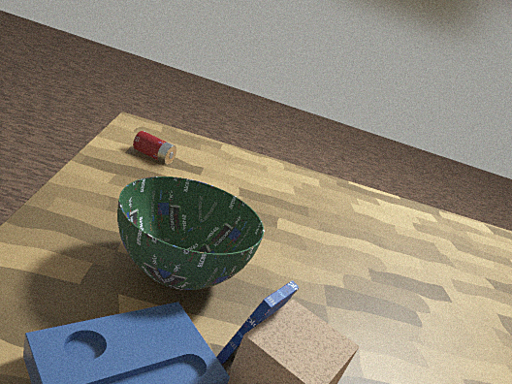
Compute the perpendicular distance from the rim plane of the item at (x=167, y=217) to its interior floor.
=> 0.070 m
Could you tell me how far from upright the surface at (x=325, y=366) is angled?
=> 90 deg
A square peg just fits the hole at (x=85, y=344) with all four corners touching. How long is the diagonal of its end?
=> 0.029 m
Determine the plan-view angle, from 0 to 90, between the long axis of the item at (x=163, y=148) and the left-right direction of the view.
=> 23 deg
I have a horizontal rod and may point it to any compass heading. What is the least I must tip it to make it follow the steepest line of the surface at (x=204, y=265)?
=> 83 deg
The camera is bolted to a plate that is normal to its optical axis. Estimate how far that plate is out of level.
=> 67 deg
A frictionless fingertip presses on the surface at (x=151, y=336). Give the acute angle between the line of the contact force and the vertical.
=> 0 deg
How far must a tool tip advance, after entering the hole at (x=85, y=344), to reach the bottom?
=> 0.008 m
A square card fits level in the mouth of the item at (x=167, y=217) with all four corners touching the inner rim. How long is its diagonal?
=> 0.142 m
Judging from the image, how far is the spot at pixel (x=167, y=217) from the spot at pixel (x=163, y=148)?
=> 0.218 m
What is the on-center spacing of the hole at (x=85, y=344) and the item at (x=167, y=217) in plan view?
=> 0.156 m
